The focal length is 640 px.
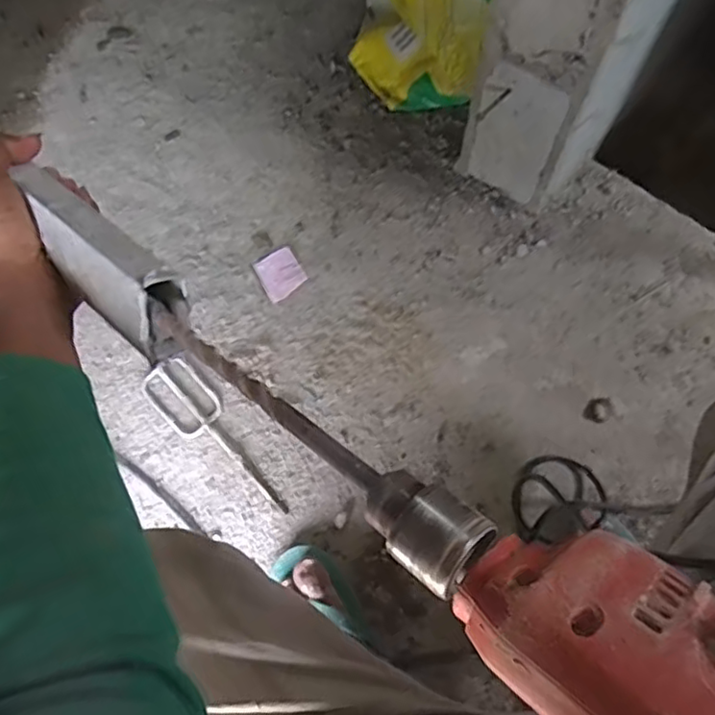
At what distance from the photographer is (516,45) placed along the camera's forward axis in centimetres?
63.6

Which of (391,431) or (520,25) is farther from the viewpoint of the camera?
(391,431)

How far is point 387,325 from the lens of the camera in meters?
0.798

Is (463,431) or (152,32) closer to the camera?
(463,431)

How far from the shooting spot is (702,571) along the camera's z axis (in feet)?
1.286

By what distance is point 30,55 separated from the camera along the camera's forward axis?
0.958 metres

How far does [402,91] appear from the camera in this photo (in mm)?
898

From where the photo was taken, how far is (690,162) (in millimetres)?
1016

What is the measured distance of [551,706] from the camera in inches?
7.69

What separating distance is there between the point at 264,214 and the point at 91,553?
654 mm

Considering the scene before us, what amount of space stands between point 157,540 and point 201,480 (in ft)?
1.242

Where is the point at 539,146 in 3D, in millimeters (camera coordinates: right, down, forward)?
(211, -245, 741)

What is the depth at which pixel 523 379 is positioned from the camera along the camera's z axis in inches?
30.50

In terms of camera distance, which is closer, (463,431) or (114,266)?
(114,266)

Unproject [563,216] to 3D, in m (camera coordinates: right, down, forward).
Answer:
(0.272, -0.186, 0.841)

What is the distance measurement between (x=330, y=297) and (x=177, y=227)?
23.3 centimetres

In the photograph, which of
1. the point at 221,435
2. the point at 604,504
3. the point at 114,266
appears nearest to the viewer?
the point at 114,266

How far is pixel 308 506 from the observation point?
72.8 centimetres

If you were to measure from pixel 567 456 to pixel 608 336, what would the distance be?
0.516ft

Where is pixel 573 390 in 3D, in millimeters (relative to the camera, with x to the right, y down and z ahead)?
(258, 40, 764)

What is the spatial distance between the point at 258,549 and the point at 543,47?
1.966 feet

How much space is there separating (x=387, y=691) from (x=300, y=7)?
0.957 metres

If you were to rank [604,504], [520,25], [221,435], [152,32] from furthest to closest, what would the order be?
[152,32], [221,435], [604,504], [520,25]
